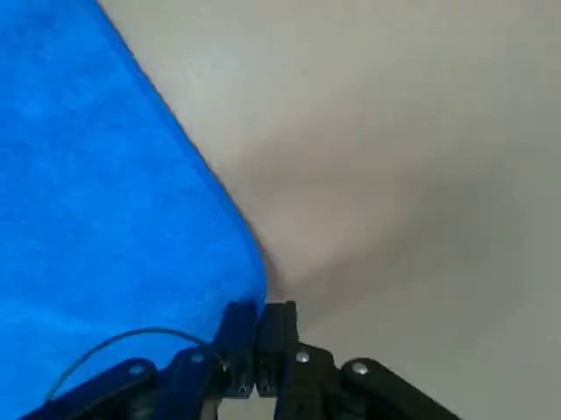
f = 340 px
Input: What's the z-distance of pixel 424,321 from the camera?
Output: 7.1 in
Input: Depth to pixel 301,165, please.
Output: 6.4 in
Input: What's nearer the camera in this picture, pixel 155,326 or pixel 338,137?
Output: pixel 338,137
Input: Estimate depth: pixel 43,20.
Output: 5.8 in
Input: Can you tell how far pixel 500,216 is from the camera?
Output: 6.5 in
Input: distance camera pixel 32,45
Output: 6.0 in
